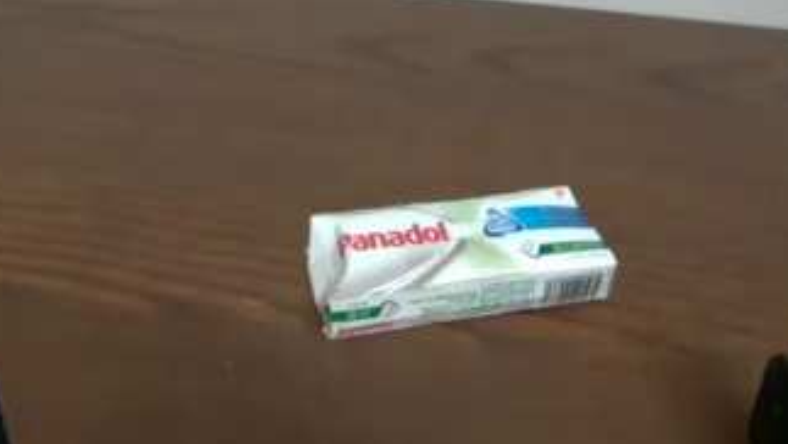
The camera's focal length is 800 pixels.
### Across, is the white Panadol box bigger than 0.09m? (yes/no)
No.

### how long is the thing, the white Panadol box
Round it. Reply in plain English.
close to 0.12m

